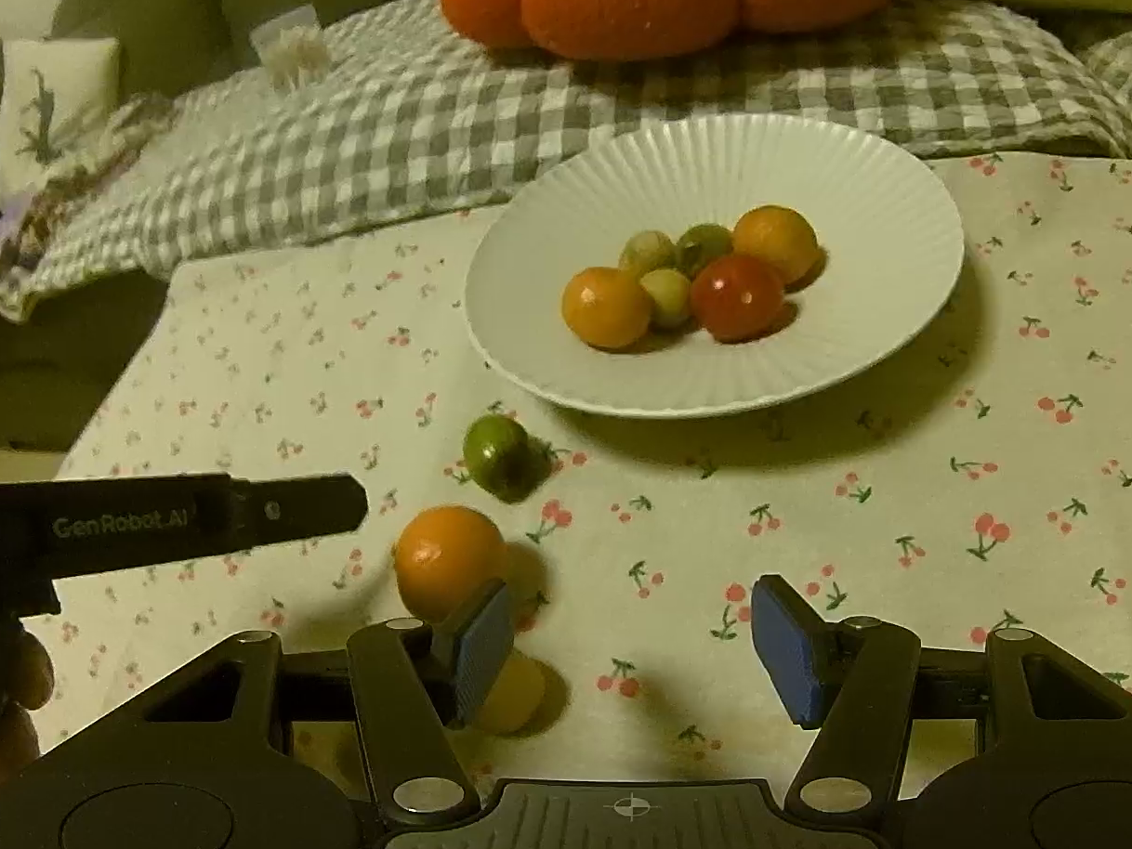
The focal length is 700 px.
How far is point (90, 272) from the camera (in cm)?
51.5
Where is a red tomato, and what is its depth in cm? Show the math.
Location: (738, 293)
Edges: (705, 329), (768, 266)
Span in the image = sqrt((768 - 705)^2 + (329 - 266)^2) = 89 px
Real span: about 3.5 cm
Distance from the camera = focal length * real span / span in the image = 700 * 3.5 / 89 = 27.5 cm
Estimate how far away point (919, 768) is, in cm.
14.3
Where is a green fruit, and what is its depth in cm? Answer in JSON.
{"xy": [707, 242], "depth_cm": 28.7}
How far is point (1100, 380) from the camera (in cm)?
22.8
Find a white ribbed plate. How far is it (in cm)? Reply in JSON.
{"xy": [888, 226], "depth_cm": 27.6}
